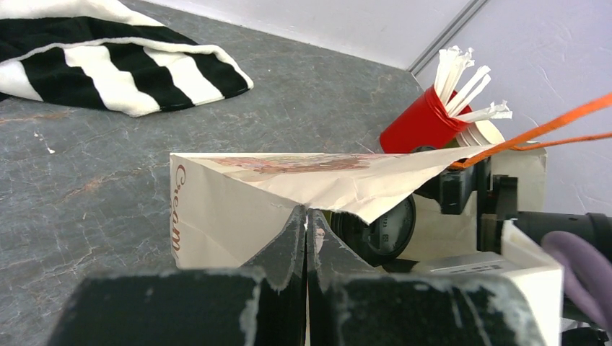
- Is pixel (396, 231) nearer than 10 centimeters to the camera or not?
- No.
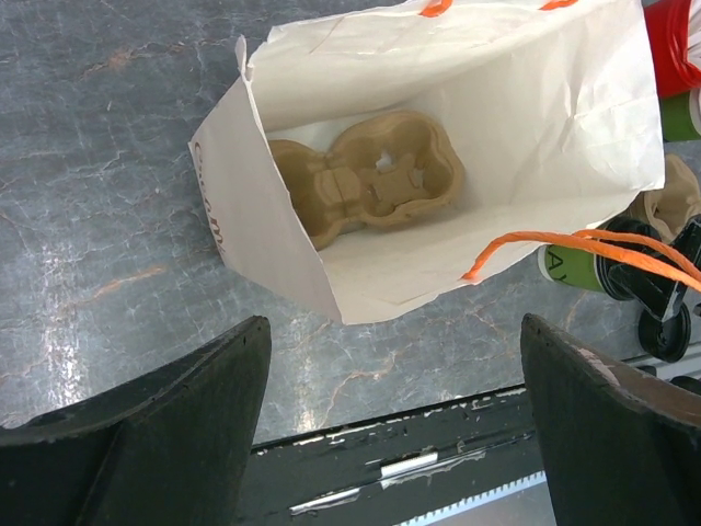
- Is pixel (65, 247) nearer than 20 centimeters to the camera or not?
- No.
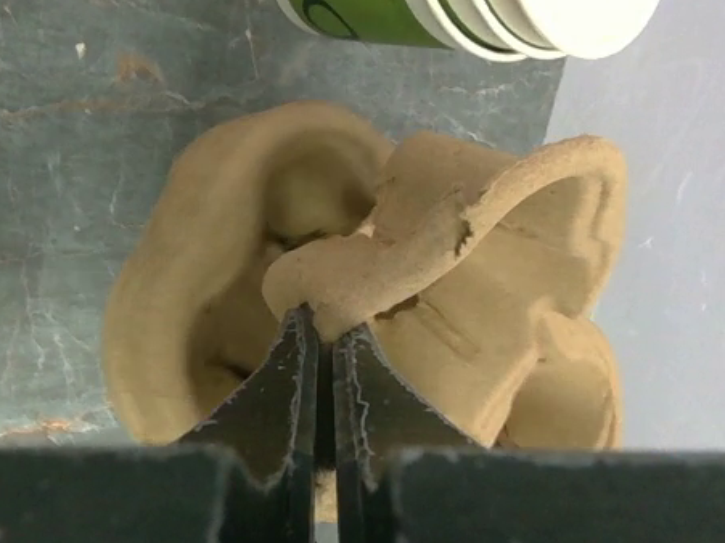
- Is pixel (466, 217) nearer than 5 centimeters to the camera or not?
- No.
